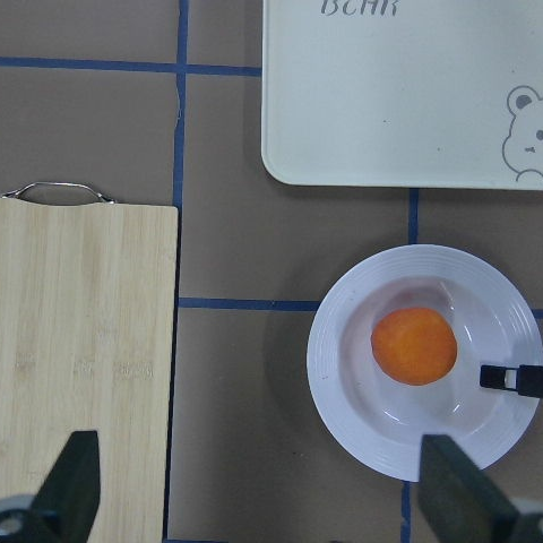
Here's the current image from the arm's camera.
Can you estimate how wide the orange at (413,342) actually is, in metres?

0.07 m, roughly.

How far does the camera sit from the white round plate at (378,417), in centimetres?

50 cm, roughly.

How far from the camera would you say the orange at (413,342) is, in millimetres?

479 mm.

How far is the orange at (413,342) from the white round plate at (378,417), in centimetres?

Approximately 8 cm.

